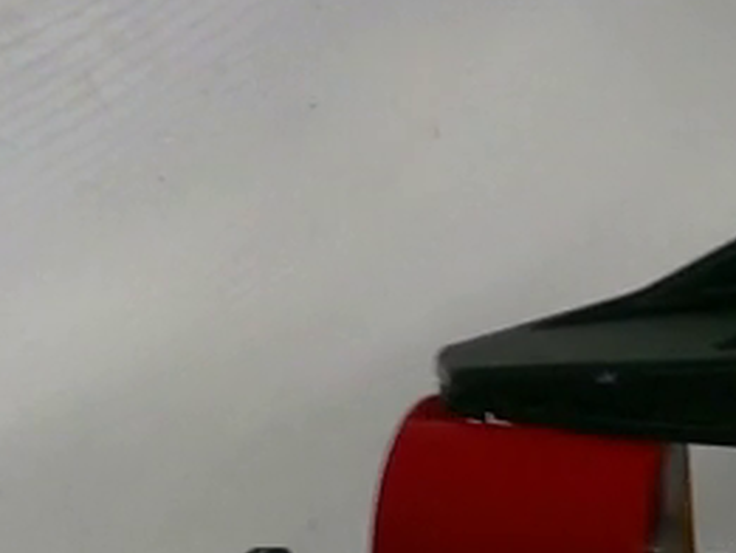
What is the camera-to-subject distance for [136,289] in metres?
0.301

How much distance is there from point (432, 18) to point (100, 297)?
13.4cm

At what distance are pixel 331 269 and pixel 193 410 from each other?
0.191 feet

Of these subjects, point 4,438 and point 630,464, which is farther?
point 4,438

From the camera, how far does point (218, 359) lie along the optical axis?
312 millimetres

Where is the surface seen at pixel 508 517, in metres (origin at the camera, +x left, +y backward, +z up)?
(-0.015, -0.116, -0.026)

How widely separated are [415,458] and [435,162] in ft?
0.768

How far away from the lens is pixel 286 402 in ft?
1.057

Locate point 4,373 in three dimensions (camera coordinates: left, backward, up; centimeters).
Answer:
(8.8, -28.3, -2.5)

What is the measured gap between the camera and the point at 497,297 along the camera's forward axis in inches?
14.31

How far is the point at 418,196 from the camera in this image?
34.8 centimetres

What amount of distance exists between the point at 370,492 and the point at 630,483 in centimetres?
22.9

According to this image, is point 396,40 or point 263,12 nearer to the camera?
point 263,12

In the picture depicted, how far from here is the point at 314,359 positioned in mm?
328

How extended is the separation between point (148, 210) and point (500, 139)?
0.120 m

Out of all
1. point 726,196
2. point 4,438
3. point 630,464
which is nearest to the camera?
point 630,464

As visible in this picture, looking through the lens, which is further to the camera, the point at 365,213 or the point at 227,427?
the point at 365,213

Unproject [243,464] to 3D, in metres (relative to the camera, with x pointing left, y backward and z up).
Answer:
(0.035, -0.315, -0.053)

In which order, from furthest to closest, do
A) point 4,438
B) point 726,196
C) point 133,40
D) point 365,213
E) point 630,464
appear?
point 726,196 > point 365,213 > point 133,40 > point 4,438 > point 630,464

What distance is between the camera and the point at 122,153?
0.300 meters

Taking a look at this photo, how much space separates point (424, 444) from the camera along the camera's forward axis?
12.5cm

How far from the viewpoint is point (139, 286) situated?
0.987 feet
